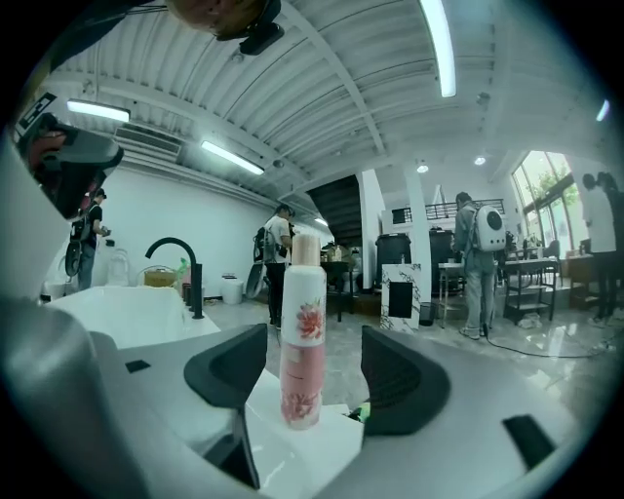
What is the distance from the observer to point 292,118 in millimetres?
1679

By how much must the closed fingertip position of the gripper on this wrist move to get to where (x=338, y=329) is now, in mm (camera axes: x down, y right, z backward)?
(907, 321, -1542)

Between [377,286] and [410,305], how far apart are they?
0.92 meters

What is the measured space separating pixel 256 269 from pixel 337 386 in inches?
54.18

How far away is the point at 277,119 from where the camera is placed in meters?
1.68

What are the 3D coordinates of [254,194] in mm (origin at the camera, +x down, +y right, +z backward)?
(-1340, -1380, -3282)

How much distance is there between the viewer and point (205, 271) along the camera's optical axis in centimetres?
260.0

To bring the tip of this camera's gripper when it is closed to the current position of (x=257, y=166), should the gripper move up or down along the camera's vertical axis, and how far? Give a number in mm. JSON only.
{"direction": "up", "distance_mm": 1512}

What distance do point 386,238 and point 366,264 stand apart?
57.6 cm

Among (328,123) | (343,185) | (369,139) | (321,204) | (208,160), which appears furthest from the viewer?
(321,204)

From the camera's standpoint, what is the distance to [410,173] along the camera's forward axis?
1917mm

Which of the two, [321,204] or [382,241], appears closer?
[382,241]

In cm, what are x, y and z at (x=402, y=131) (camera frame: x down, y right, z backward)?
(-186.4, 139.3, -172.3)

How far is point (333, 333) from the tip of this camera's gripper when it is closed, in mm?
1692

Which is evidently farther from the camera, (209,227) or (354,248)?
(354,248)

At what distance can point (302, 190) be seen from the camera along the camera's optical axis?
3.33 metres

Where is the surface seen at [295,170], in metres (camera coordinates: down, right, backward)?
(-1.617, -0.339, -2.751)

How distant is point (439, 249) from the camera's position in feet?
6.00

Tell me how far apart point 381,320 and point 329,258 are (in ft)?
4.42

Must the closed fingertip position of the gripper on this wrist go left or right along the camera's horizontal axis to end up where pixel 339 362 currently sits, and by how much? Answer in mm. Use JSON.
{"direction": "right", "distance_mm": 217}

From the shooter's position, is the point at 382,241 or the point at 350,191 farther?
the point at 350,191

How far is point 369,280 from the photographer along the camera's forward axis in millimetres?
2476

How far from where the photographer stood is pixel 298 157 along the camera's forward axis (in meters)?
2.54

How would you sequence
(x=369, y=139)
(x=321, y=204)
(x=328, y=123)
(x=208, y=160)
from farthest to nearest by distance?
(x=321, y=204) → (x=208, y=160) → (x=369, y=139) → (x=328, y=123)

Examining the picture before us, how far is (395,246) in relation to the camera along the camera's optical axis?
2.21 meters

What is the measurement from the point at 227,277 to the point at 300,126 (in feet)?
10.48

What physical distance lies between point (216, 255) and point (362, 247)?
10.544 feet
